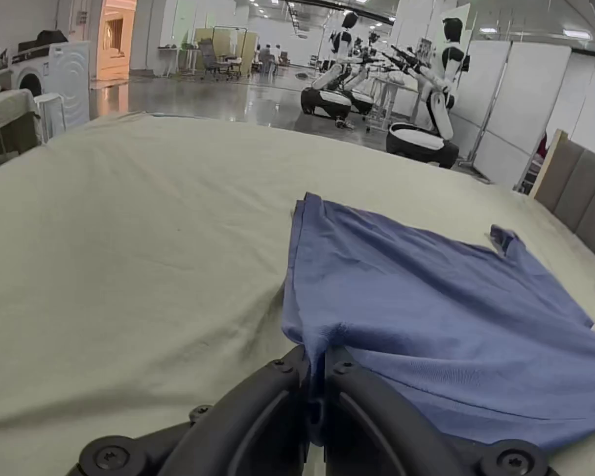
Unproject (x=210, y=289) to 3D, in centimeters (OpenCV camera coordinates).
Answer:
(-10.3, 6.1, 31.7)

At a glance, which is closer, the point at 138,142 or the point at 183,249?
the point at 183,249

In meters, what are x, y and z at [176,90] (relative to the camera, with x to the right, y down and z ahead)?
(-2.303, -2.702, 4.421)

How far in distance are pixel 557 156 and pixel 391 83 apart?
9.957ft

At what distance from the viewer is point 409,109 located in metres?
4.733

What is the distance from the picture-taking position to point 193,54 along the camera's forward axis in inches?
230.06

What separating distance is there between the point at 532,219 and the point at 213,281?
1.049m

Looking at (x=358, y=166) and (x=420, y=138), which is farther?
(x=420, y=138)

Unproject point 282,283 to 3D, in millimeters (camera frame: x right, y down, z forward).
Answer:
(-19, 57, 341)

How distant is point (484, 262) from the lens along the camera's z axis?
18.00 inches

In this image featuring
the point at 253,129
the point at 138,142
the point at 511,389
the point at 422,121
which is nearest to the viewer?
the point at 511,389

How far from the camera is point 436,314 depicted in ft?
1.062

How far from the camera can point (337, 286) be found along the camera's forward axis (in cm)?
34.3

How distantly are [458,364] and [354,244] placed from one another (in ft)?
0.790

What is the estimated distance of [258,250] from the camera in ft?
1.281

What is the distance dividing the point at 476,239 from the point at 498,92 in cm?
330.7

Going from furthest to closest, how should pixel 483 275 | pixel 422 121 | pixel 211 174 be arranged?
pixel 422 121 > pixel 211 174 > pixel 483 275

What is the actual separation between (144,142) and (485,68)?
4060 millimetres

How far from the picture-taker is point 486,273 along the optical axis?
42.0cm

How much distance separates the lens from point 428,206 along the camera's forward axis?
2.108ft

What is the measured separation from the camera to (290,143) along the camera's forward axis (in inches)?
33.45

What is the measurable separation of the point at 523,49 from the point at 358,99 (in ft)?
9.584

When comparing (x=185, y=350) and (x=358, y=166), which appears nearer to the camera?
(x=185, y=350)
